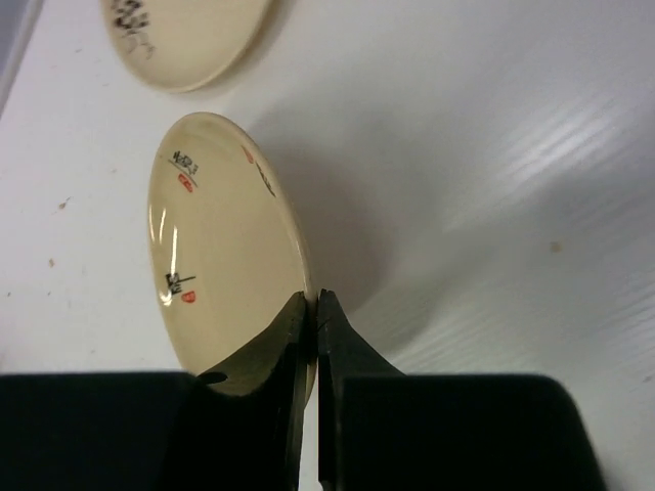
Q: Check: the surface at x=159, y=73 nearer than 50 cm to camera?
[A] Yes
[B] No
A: [A] Yes
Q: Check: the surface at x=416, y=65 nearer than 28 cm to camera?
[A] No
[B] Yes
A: [B] Yes
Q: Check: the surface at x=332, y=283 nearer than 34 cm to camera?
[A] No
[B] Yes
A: [B] Yes
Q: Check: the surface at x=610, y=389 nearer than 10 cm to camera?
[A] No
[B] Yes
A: [A] No
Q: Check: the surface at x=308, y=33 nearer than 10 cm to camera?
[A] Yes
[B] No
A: [B] No
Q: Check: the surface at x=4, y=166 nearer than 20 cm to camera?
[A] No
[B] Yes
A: [A] No
